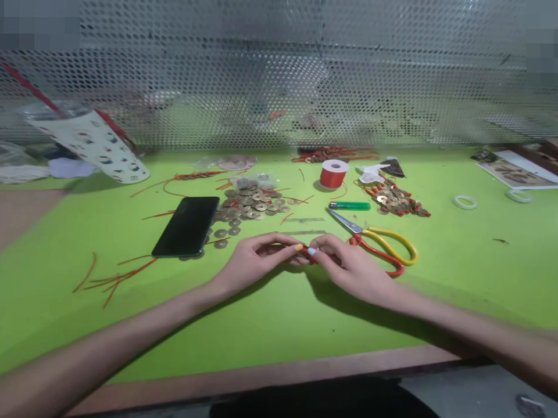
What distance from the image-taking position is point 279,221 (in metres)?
0.361

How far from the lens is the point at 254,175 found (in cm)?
46.4

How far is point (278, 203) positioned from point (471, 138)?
77.6 centimetres

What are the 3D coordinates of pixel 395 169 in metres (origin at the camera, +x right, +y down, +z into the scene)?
(0.322, -0.144, 0.465)

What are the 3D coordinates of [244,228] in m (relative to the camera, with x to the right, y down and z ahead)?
(-0.062, 0.050, 0.357)

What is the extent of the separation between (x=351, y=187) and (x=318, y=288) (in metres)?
0.302

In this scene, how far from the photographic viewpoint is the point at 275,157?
52.6 centimetres

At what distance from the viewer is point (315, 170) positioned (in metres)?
0.478

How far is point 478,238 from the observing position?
12.03 inches

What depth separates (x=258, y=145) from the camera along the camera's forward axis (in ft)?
2.724

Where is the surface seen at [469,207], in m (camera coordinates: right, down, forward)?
(0.428, -0.006, 0.358)

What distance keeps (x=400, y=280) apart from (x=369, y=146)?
54.3 cm

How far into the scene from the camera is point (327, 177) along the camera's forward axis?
0.418 m

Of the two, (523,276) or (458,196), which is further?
(458,196)

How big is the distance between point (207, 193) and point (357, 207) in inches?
12.90

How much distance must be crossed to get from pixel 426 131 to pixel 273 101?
0.573 metres

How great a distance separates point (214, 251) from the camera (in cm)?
32.4

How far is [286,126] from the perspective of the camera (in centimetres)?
74.2

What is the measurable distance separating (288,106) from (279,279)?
76.6cm
